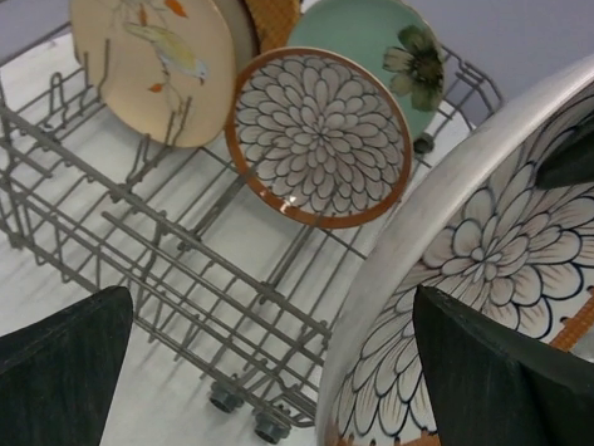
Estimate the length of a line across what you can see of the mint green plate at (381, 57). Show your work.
Physical size ≈ 17.7 cm
Opposite edges: (317, 2), (442, 95)
Apparent size = √((442 − 317)² + (95 − 2)²) = 156 px
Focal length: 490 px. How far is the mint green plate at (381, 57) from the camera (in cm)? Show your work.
Depth = focal length × physical size ÷ apparent size = 490 × 17.7 ÷ 156 = 55.6 cm
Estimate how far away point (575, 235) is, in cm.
23.9
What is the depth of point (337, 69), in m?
0.439
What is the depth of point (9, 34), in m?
0.576
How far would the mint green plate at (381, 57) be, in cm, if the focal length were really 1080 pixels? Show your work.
Depth = focal length × physical size ÷ apparent size = 1080 × 17.7 ÷ 156 = 122.5 cm
